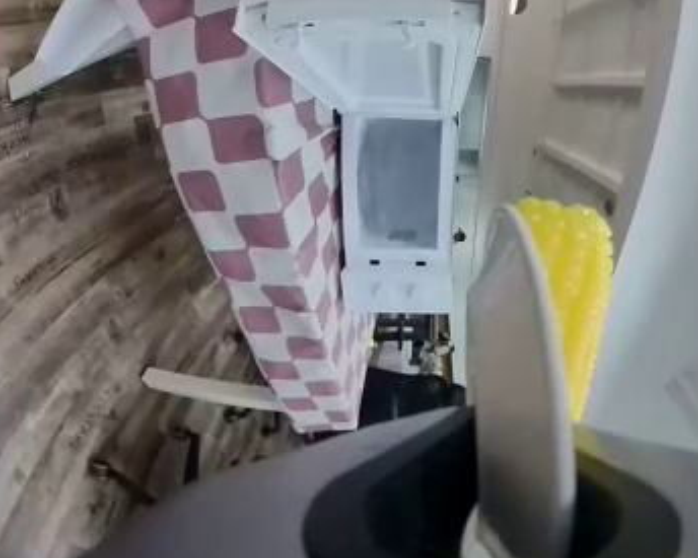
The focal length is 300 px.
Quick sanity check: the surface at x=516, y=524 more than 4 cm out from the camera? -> yes
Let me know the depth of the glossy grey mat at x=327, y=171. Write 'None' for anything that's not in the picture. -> None
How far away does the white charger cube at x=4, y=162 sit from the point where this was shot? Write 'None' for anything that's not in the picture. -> None
